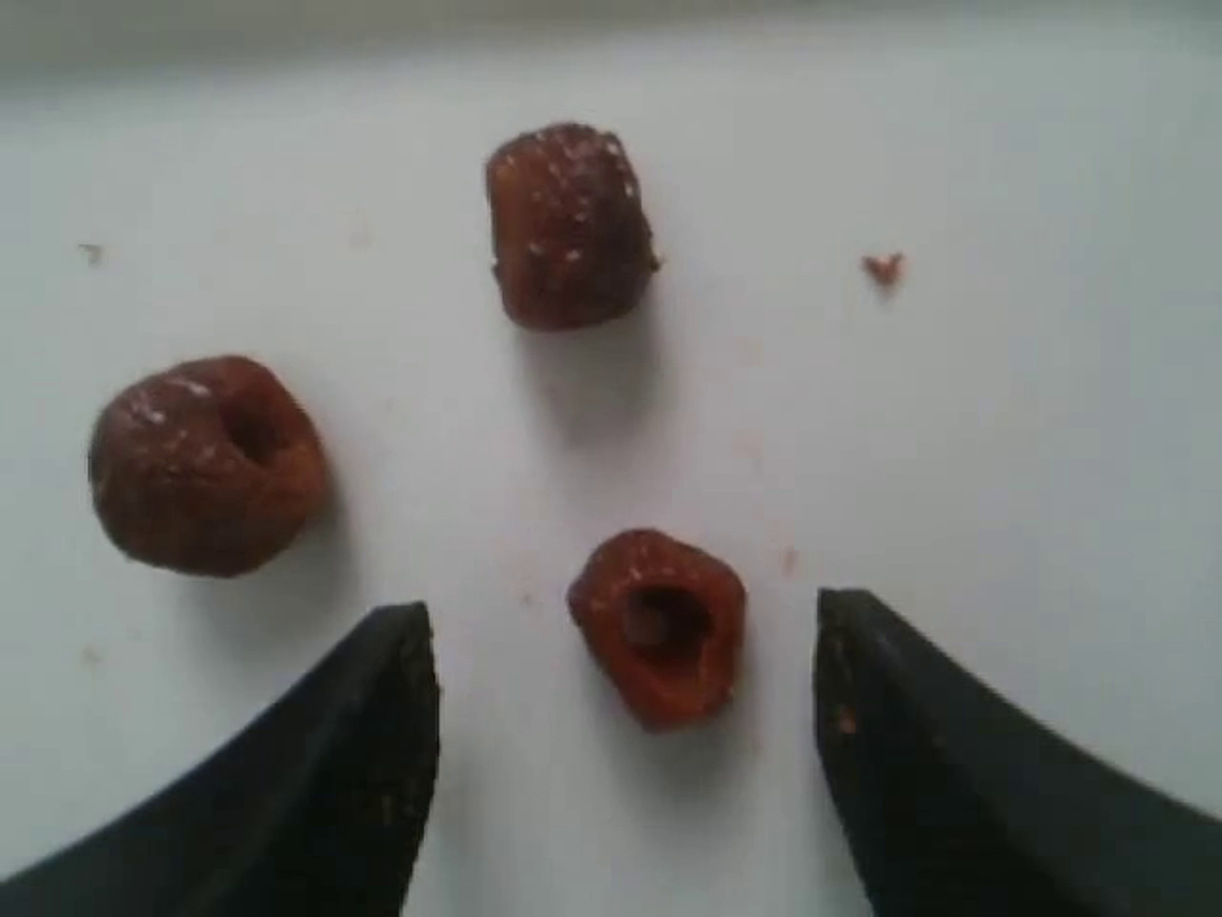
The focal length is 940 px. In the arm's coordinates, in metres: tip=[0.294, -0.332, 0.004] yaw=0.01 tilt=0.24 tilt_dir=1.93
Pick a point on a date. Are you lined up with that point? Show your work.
Date: pixel (663, 623)
Where the gripper would land: (622, 656)
Offset right in the image ≈ 0.005 m
Offset up in the image ≈ 0.002 m
Image right, in the arm's axes = (cos(yaw), sin(yaw)) = (cos(0.01), sin(0.01)) = (1.000, 0.010)
Image up, in the arm's axes = (-sin(yaw), cos(yaw)) = (-0.010, 1.000)
Move = offset right · image right + offset up · image up = 0.005 · (1.000, 0.010) + 0.002 · (-0.010, 1.000) = (0.005, 0.002) m
New position = tip + move = (0.294, -0.332) + (0.005, 0.002) = (0.299, -0.330) m
Distance to move = √(0.005² + 0.002²) = 0.005 m
Lined up (within 0.02 m)? 0.005 < 0.02, so yes
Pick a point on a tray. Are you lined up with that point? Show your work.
Tray: pixel (993, 423)
Where the gripper would land: (622, 656)
Offset right in the image ≈ 0.049 m
Offset up in the image ≈ 0.030 m
Image right, in the arm's axes = (cos(yaw), sin(yaw)) = (cos(0.01), sin(0.01)) = (1.000, 0.010)
Image up, in the arm's axes = (-sin(yaw), cos(yaw)) = (-0.010, 1.000)
Move = offset right · image right + offset up · image up = 0.049 · (1.000, 0.010) + 0.030 · (-0.010, 1.000) = (0.049, 0.030) m
New position = tip + move = (0.294, -0.332) + (0.049, 0.030) = (0.343, -0.302) m
Distance to move = √(0.049² + 0.030²) = 0.057 m
Lined up (within 0.02 m)? 0.057 ≥ 0.02, so no
